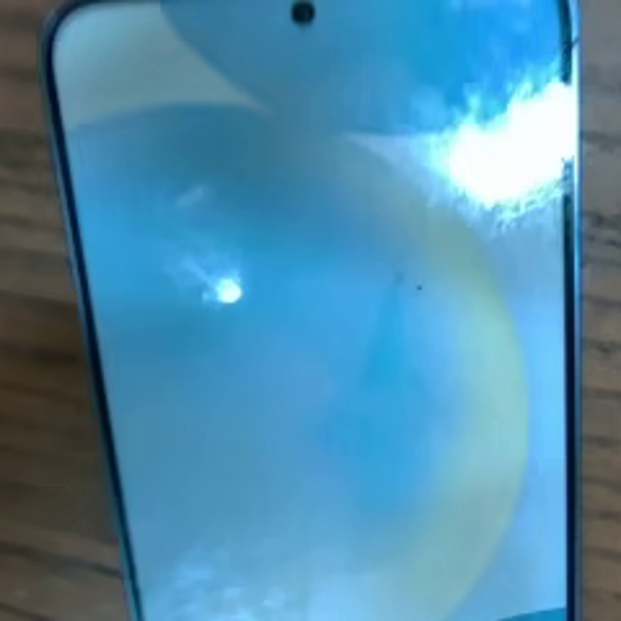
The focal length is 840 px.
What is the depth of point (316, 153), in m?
0.12
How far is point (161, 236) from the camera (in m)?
0.12
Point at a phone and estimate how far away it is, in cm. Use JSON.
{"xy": [316, 122], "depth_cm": 11.8}
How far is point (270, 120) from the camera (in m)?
0.12
